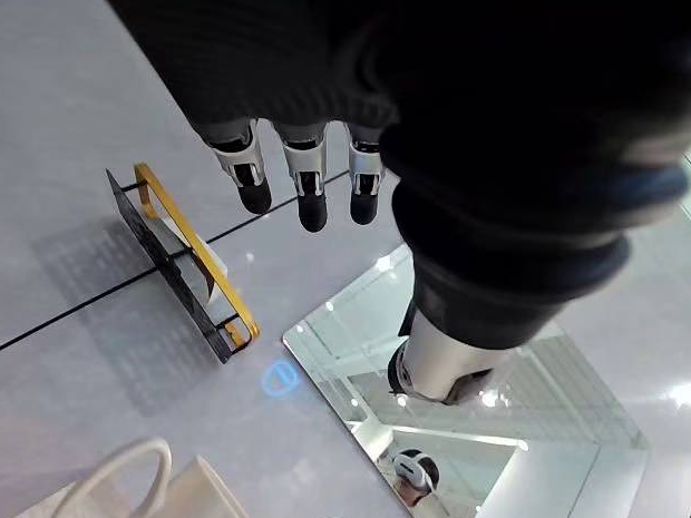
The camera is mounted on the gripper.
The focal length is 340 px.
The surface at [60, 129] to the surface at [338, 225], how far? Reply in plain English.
The Euclidean distance from the surface at [60, 129] to the surface at [338, 225] measures 44.1 cm.
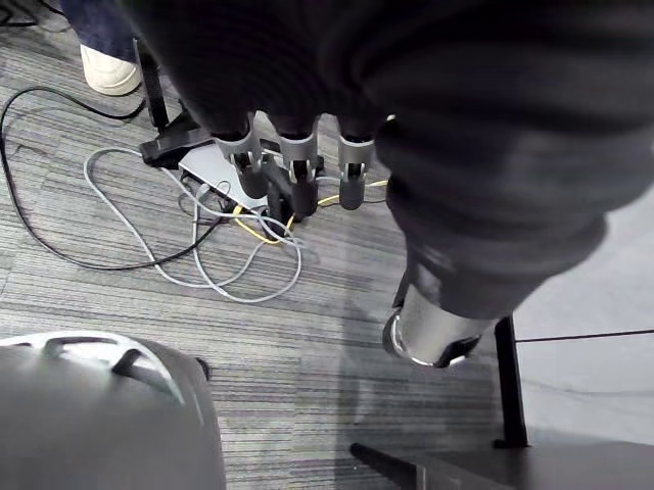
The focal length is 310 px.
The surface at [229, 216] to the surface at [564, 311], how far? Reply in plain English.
The Euclidean distance from the surface at [229, 216] to the surface at [564, 311] measures 73.9 cm.
